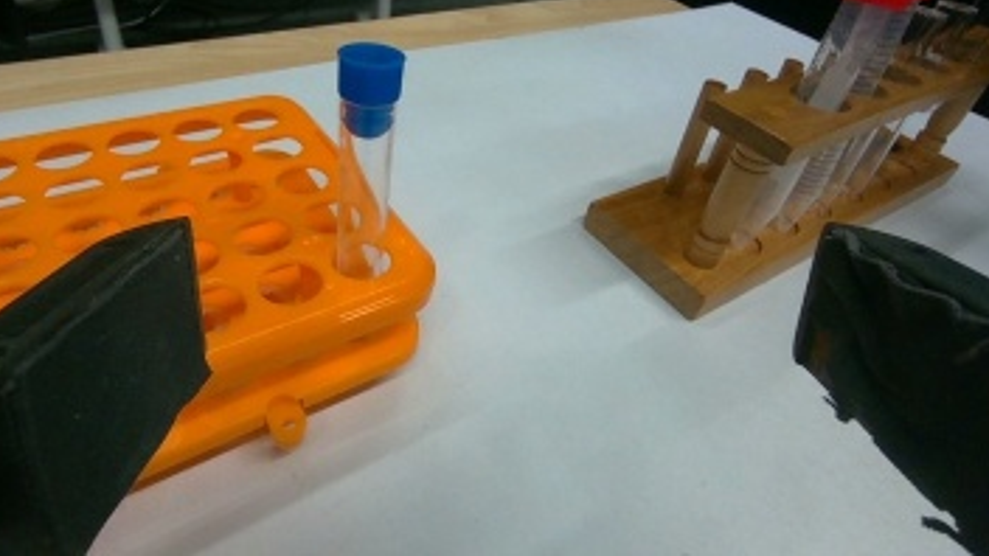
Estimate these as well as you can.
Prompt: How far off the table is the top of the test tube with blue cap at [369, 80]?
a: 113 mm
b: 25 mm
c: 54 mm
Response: a

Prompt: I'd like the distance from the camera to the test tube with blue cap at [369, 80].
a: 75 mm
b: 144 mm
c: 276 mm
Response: b

